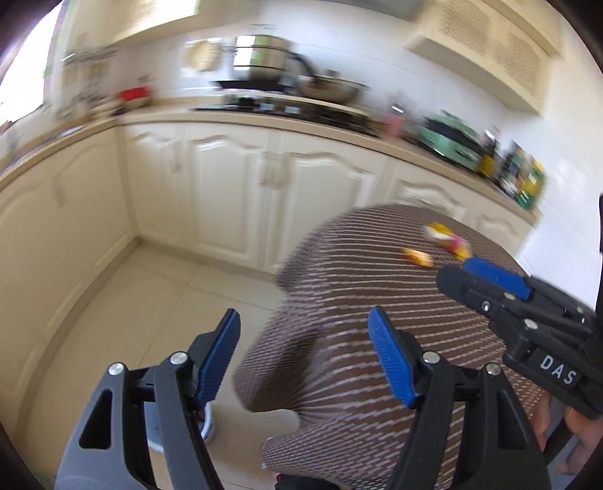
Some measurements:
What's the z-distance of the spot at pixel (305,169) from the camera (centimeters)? 76.9 cm
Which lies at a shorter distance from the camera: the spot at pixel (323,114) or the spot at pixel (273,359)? the spot at pixel (273,359)
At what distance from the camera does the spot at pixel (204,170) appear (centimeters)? 82.2 cm
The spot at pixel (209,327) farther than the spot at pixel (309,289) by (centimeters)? 62.8 cm
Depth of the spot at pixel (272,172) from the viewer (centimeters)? 79.5 cm
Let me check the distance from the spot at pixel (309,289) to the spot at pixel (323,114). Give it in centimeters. 90.4 cm
